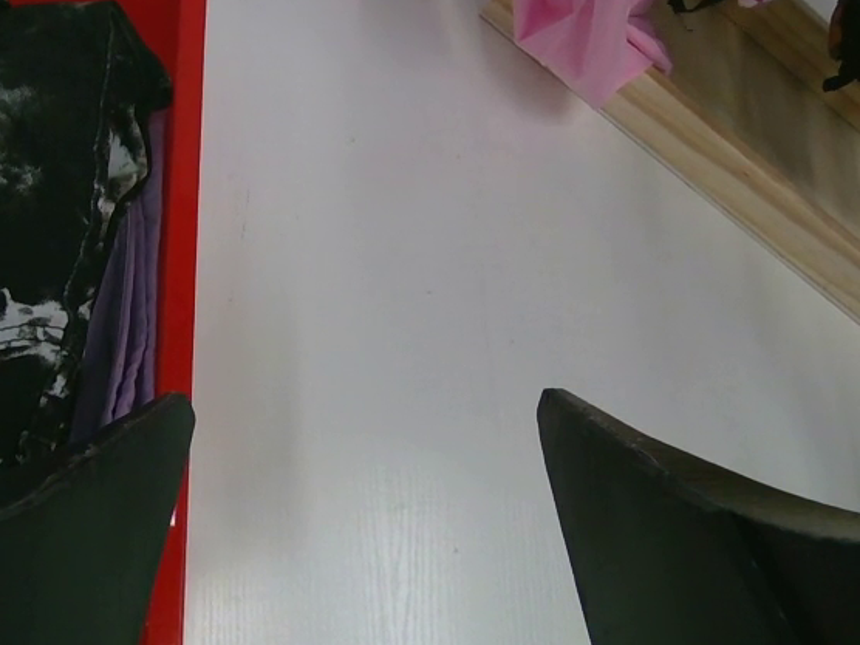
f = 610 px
### fingertips—the fabric at <579, 5> distance, in inches? Leave out the unit.
15.0

